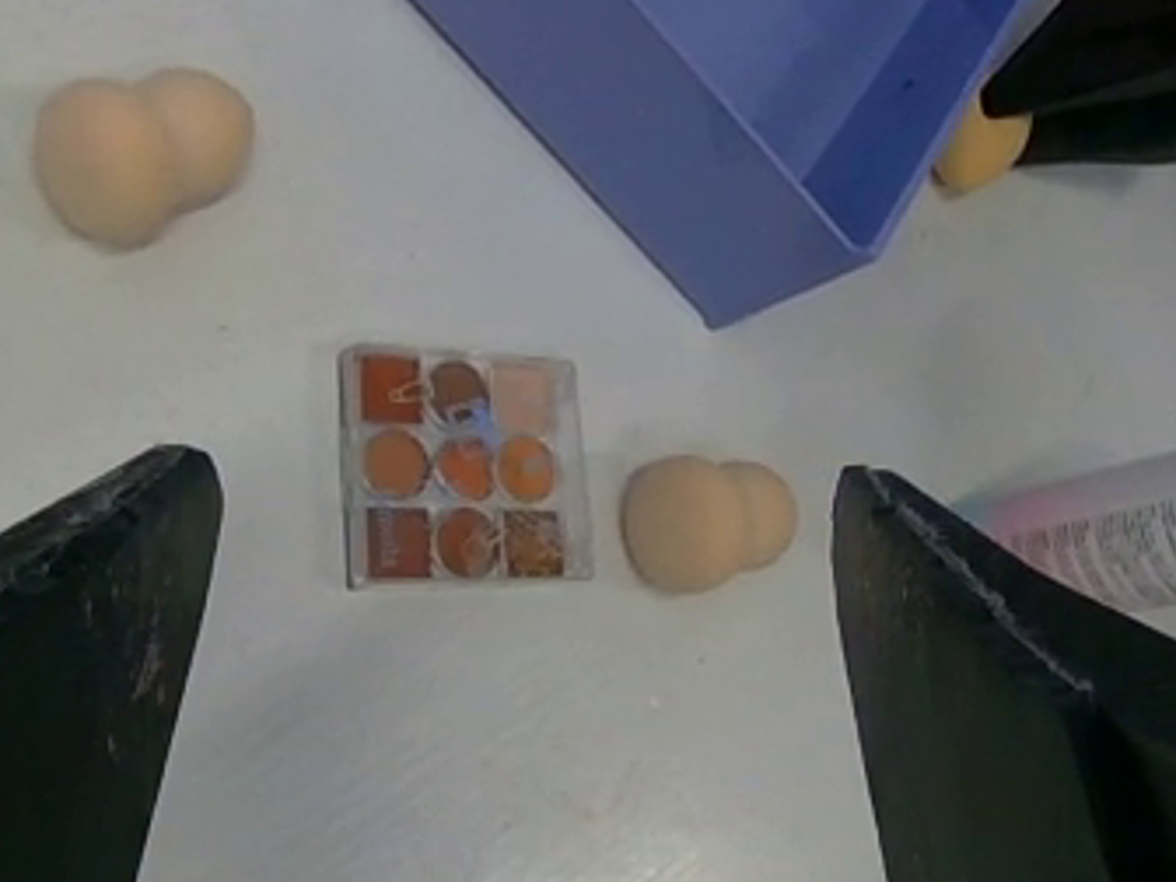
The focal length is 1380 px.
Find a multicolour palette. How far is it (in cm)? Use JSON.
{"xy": [467, 463], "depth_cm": 38.1}
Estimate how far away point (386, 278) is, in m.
0.391
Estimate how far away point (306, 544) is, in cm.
35.6
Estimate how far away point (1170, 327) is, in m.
0.595
